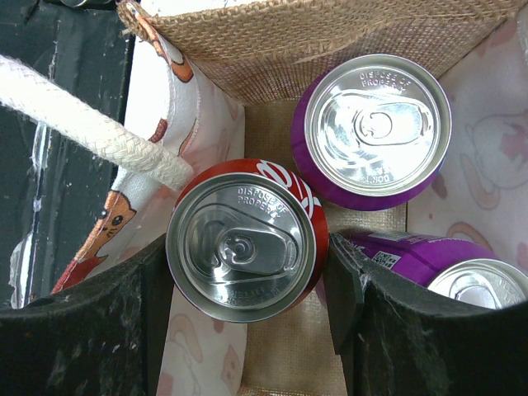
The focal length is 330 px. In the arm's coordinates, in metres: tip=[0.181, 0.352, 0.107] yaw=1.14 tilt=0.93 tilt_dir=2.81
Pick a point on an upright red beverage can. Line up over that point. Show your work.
Upright red beverage can: pixel (243, 242)
Going straight down, the gripper lands at: (250, 239)
Gap right in the picture ≈ 0.004 m
Gap up in the picture ≈ 0.002 m
Picture right, in the arm's axes = (cos(yaw), sin(yaw)) = (cos(1.14), sin(1.14)) = (0.418, 0.909)
Picture up, in the arm's axes = (-sin(yaw), cos(yaw)) = (-0.909, 0.418)
Move = gap right × picture right + gap up × picture up = 0.004 × (0.418, 0.909) + 0.002 × (-0.909, 0.418) = (0.000, 0.004) m
New position = tip + move = (0.181, 0.352) + (0.000, 0.004) = (0.181, 0.356) m
Length of the move = √(0.000² + 0.004²) = 0.004 m
Already lined up (within 0.02 m)? 0.004 < 0.02, so yes
